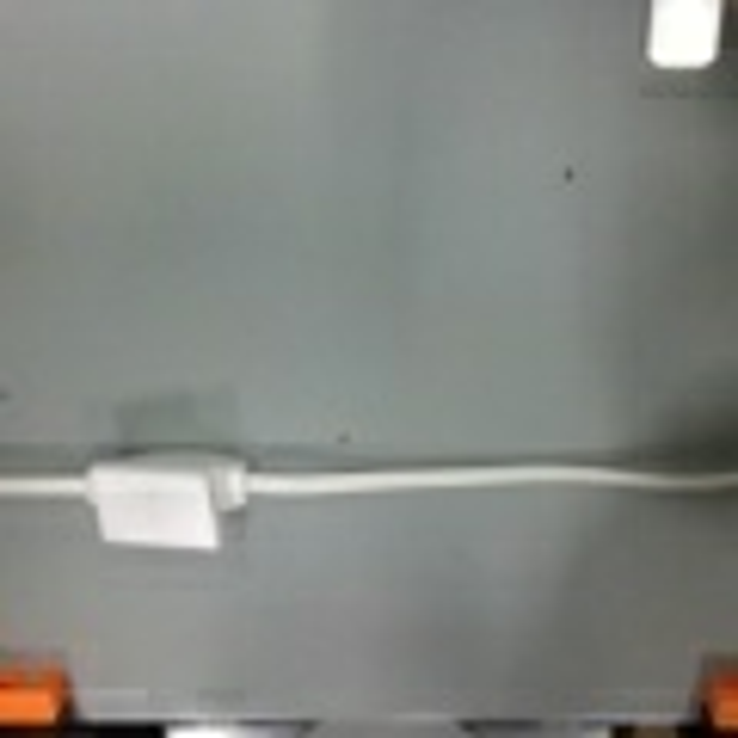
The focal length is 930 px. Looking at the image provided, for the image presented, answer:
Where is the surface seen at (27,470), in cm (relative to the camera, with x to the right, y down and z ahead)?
(-13.8, 2.7, 35.0)

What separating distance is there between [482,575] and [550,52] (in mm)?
193

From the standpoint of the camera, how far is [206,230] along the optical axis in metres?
0.314

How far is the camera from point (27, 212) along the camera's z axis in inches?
12.30

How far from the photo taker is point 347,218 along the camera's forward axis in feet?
1.023

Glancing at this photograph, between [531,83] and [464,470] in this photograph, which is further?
[464,470]

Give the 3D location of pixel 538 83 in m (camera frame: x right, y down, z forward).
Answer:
(0.044, -0.099, 0.295)

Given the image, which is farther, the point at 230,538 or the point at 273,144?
the point at 230,538

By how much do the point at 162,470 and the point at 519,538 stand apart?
13.7 centimetres

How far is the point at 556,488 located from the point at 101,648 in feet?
0.638

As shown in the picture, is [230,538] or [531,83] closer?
[531,83]

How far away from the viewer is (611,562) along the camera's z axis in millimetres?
363

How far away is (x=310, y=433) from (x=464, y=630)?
0.343 ft

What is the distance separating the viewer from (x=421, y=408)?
33.9 cm

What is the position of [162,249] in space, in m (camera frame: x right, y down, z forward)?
(-0.080, -0.051, 0.317)

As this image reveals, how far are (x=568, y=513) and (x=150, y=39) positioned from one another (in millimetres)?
219

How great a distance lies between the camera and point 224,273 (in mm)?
320

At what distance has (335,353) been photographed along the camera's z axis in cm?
33.1

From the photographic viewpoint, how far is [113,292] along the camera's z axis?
1.059ft

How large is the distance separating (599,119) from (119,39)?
15.2 centimetres

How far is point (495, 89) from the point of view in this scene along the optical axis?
296 mm
